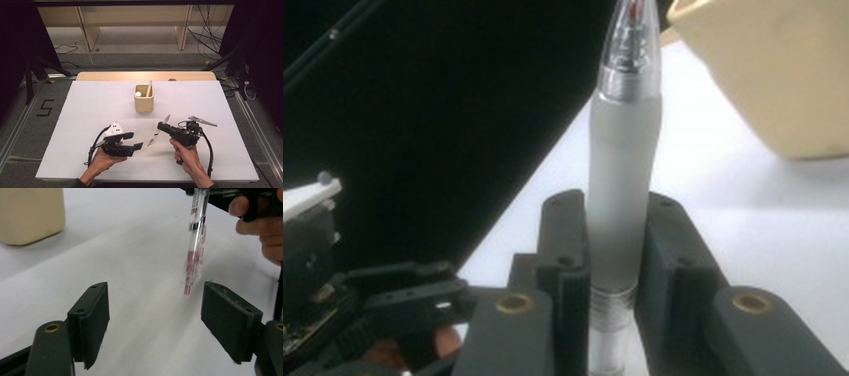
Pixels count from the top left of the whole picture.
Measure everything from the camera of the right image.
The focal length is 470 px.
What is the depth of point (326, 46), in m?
1.149
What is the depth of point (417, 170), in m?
1.249
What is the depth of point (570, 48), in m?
1.447
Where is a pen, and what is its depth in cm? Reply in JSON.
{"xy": [626, 142], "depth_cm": 7.5}
